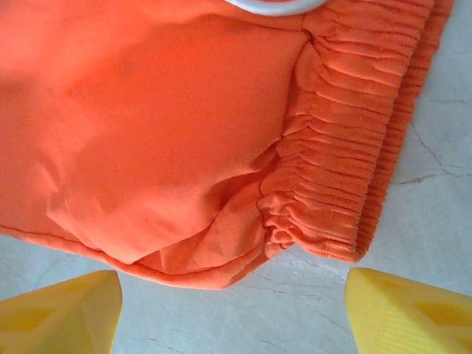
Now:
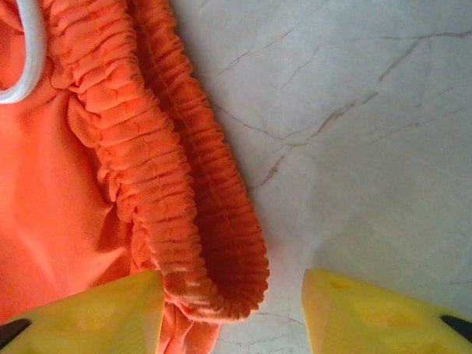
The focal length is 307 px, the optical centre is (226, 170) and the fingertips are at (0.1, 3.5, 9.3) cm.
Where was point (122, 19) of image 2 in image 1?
[419, 29]
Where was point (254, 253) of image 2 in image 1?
[369, 225]
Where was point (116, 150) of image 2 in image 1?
[331, 106]
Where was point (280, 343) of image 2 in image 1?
[312, 291]
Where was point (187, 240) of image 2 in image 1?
[360, 196]
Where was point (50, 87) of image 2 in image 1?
[295, 23]
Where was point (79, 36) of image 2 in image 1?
[372, 14]
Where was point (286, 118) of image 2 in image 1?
[457, 154]
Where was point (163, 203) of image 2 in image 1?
[346, 161]
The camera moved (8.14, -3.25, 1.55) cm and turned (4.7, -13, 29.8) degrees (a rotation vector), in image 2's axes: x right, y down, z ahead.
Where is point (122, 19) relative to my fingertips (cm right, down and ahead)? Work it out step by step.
Match in image 1: (419, 29)
Lens distortion: small
With the camera's turn undone = (419, 29) rotated by (-4.7, 13, -29.8) degrees = (409, -63)
Parallax in x = 409 - 122 = 287 px
Pixels from centre = 409 - 226 = 183 px
Depth = (focal length · move right - pixels from centre · move ahead) / parallax = (307 · 8.14 - 183 · 1.55) / 287 = (2498.98 - 283.65) / 287 = 2215.33 / 287 = 7.7 cm
Right of the camera = (x - centre x) · depth / focal length = (122 - 226) · 7.7 / 307 = -2.6 cm
Down from the camera = (y - centre y) · depth / focal length = (19 - 170) · 7.7 / 307 = -3.8 cm
From the fingertips = (right, down, depth) - fingertips = (-2.6, -3.8, 7.7) - (0.1, 3.5, 9.3) = (-2.7, -7.3, -1.6) cm
Between the fingers? no
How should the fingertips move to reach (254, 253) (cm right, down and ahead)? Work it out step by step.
Match in image 1: (369, 225)
Lens distortion: small
With the camera's turn undone = (369, 225) rotated by (-4.7, 13, -29.8) degrees = (482, 149)
Parallax in x = 482 - 254 = 228 px
Pixels from centre = 482 - 226 = 256 px
Depth = (focal length · move right - pixels from centre · move ahead) / parallax = (307 · 8.14 - 256 · 1.55) / 228 = (2498.98 - 396.8) / 228 = 2102.18 / 228 = 9.2 cm
Right of the camera = (x - centre x) · depth / focal length = (254 - 226) · 9.2 / 307 = 0.8 cm
Down from the camera = (y - centre y) · depth / focal length = (253 - 170) · 9.2 / 307 = 2.5 cm
From the fingertips = (right, down, depth) - fingertips = (0.8, 2.5, 9.2) - (0.1, 3.5, 9.3) = (0.7, -1.0, -0.1) cm
Between the fingers? yes
